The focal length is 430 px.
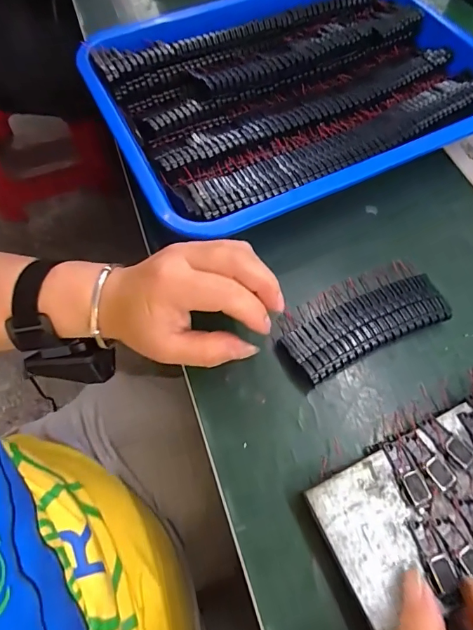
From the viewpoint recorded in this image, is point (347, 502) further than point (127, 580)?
No

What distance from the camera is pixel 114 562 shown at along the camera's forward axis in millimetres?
325

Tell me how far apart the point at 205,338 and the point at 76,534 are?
152 mm

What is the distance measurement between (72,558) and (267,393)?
15.5 cm

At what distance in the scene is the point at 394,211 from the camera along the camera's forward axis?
0.371 m

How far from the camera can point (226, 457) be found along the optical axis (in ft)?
0.944

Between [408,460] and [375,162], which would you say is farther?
[375,162]

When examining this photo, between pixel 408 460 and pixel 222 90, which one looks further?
pixel 222 90

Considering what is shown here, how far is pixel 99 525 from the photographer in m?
0.331

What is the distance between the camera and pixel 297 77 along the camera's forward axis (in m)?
0.388

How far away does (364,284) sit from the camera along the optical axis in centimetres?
34.2

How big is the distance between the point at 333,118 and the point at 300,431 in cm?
27.1

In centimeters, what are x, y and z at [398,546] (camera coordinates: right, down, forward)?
(8.8, 12.4, 25.9)

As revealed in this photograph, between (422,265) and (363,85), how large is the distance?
190mm

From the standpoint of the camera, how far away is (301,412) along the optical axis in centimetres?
29.9

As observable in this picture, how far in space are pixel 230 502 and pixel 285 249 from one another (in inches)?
7.16

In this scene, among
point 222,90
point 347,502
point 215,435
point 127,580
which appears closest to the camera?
point 347,502

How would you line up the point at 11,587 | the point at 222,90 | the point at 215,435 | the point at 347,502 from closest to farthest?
the point at 11,587
the point at 347,502
the point at 215,435
the point at 222,90

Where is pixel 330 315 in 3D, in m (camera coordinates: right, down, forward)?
(0.068, -0.003, 0.318)

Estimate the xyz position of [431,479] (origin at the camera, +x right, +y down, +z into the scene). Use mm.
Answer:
(113, 92, 269)

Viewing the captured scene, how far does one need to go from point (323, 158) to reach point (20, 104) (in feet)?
2.820

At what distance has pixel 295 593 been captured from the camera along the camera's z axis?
10.58 inches

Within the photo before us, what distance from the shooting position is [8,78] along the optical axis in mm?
831
